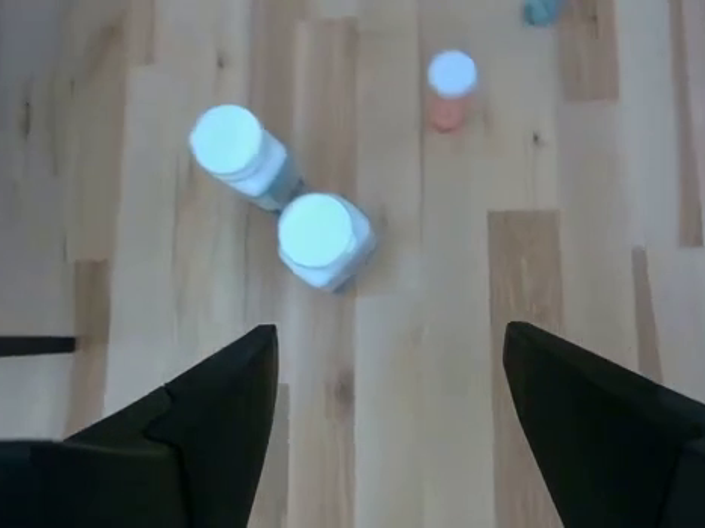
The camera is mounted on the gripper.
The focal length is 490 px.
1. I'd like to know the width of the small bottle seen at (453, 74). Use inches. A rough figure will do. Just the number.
1
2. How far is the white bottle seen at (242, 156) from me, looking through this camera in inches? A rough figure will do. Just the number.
10
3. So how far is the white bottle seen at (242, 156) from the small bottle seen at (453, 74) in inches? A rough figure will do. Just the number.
5
